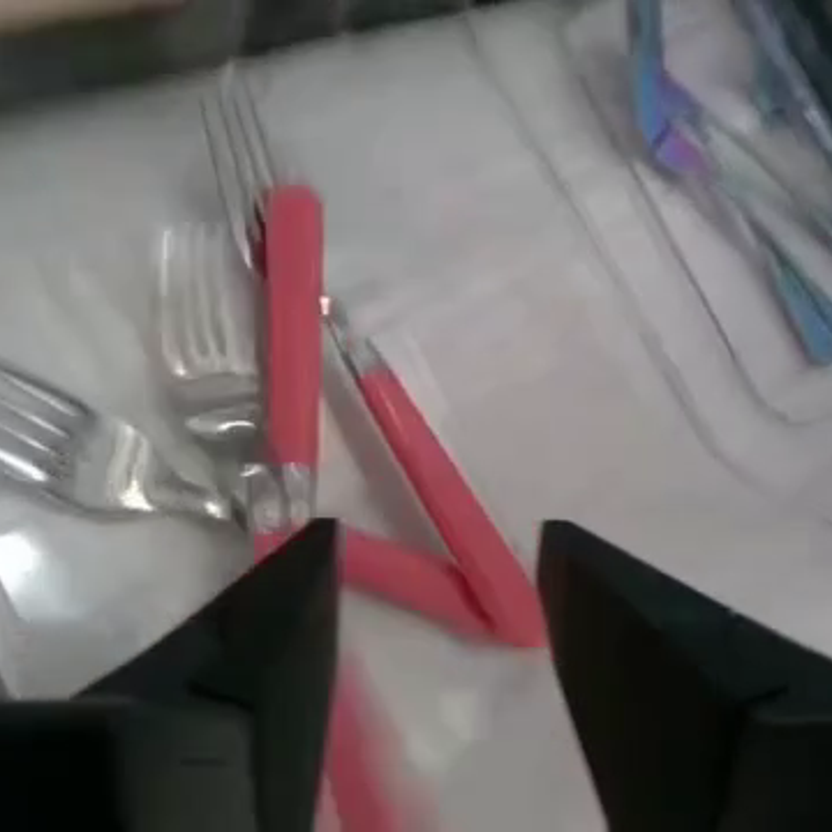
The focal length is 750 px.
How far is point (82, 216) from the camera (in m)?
0.247
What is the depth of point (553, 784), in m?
0.244
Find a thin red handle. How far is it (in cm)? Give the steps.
Pixel: (481, 551)
Opposite edges: (376, 366), (534, 646)
Apparent span = √((534 - 376)² + (646 - 366)²) = 322 px
True span ≈ 10.5 cm
Depth = focal length × true span / apparent span = 750 × 10.5 / 322 = 24.5 cm
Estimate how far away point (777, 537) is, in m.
0.323
